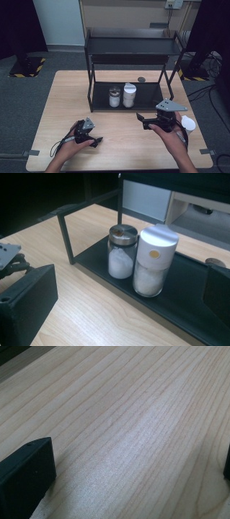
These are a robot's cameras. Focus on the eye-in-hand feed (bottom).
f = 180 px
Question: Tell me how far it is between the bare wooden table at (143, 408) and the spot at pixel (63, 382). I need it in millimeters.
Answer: 60 millimetres

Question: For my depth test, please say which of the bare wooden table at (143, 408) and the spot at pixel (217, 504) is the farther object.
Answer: the bare wooden table at (143, 408)

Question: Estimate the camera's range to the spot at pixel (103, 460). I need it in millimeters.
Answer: 97 millimetres

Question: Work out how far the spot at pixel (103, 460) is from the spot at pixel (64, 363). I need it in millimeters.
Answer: 84 millimetres

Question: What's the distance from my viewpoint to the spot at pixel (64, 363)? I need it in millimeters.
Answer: 134 millimetres

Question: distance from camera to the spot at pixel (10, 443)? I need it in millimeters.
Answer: 105 millimetres

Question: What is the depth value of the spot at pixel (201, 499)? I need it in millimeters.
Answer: 85 millimetres

